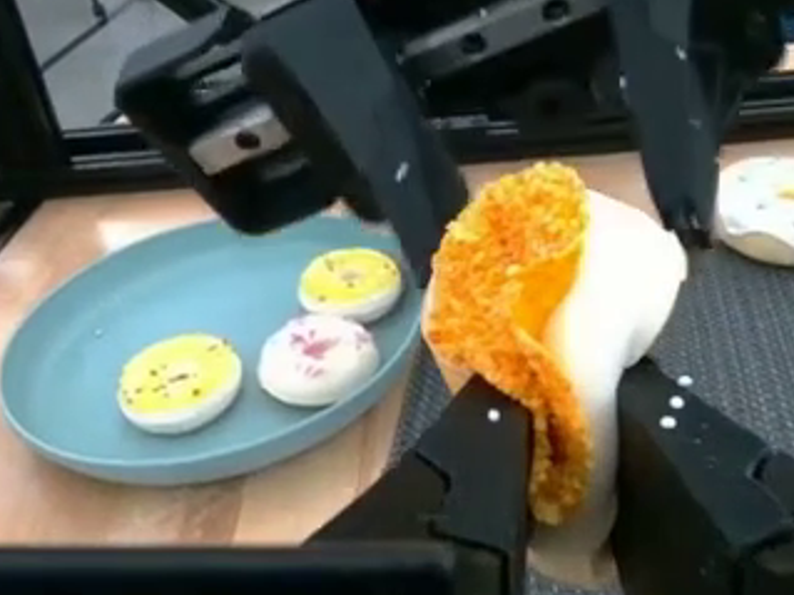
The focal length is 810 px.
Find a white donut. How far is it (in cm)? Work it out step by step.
Location: (317, 359)
Edge pixels: (269, 392), (362, 326)
Span in pixels = sqrt((362 - 269)^2 + (392 - 326)^2) = 114 px
Real span ≈ 4.8 cm
Depth = focal length * real span / span in pixels = 810 * 4.8 / 114 = 34.1 cm
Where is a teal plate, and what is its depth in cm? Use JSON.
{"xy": [207, 277], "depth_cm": 41.1}
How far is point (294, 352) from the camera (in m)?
0.330
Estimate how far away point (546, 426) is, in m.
0.087
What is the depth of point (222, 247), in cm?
42.7
